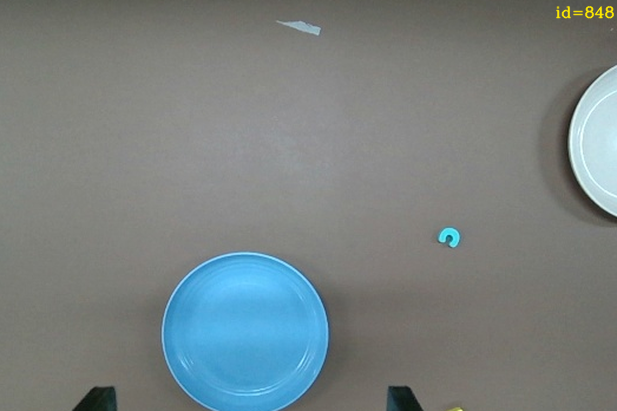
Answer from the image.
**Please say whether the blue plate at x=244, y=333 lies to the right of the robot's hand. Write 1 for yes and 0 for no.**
0

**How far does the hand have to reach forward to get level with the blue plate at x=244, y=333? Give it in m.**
0.388 m.

